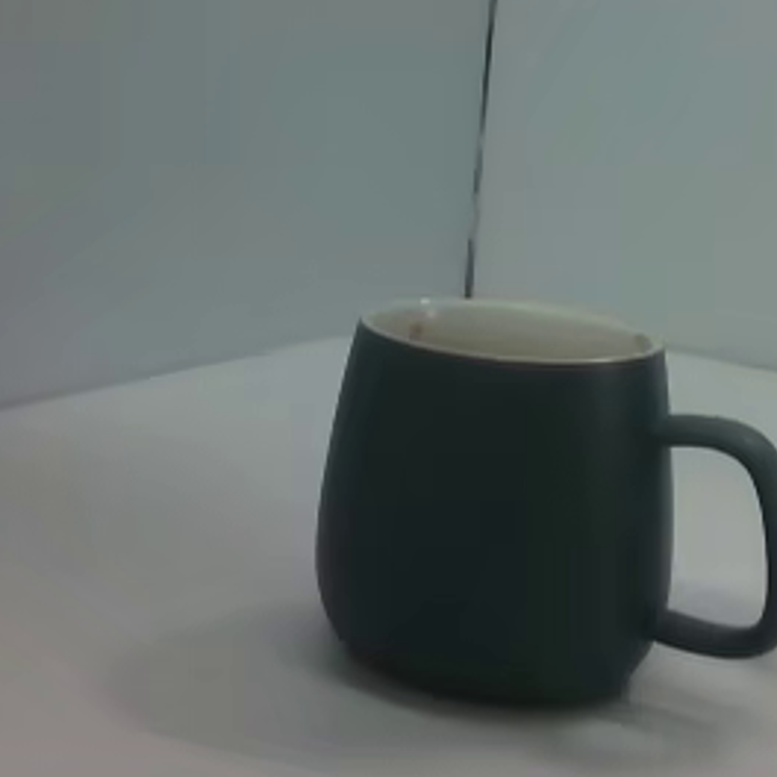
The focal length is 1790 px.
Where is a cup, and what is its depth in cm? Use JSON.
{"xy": [504, 434], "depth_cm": 45.2}
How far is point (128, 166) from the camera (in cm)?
73.9
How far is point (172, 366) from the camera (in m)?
0.780
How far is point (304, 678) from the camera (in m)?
0.458
